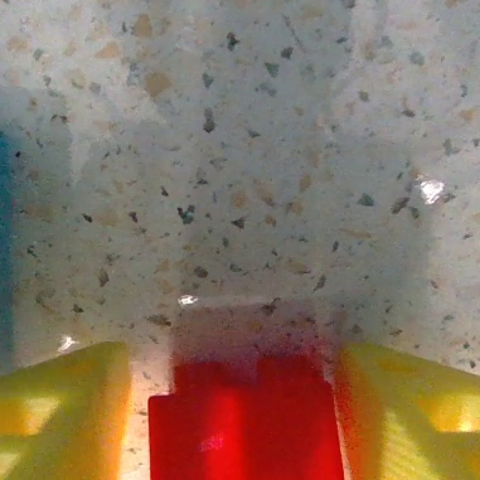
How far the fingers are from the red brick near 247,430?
12 mm
